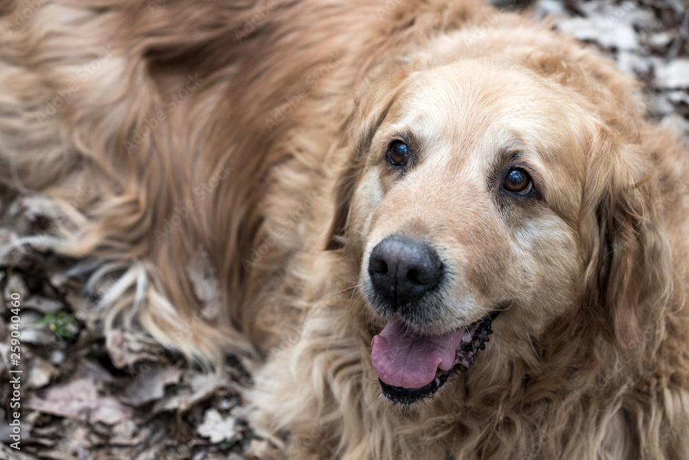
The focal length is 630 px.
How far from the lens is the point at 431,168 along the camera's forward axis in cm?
250

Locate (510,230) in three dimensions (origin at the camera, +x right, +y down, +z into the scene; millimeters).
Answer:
(643, 3, 2447)

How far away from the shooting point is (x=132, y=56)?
3.96 metres

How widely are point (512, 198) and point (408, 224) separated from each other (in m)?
0.49

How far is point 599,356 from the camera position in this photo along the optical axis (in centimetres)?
262

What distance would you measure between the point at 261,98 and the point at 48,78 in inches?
54.6

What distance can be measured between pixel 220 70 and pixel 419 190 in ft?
6.79

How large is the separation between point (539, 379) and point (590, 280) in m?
0.49

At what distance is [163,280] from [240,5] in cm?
180

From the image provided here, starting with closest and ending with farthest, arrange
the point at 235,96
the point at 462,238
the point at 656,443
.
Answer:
the point at 462,238 < the point at 656,443 < the point at 235,96

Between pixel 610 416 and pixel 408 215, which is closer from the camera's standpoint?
pixel 408 215

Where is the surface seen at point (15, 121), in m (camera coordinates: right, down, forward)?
(-2.12, -0.70, 4.07)

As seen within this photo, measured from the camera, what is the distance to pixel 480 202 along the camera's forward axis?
2.41m

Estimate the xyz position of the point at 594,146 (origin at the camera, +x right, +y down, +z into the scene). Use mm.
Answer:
(1005, -336, 2539)

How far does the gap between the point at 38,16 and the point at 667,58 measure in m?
4.71

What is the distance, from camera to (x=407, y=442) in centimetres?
290

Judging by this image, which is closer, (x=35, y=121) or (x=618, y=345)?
(x=618, y=345)

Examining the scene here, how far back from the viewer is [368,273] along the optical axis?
2.40 metres

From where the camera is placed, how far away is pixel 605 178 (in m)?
2.53

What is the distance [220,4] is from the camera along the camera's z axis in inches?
155

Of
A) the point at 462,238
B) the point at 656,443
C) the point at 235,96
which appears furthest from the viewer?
the point at 235,96

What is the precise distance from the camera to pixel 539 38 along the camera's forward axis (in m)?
3.28

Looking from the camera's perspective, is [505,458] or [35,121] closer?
[505,458]
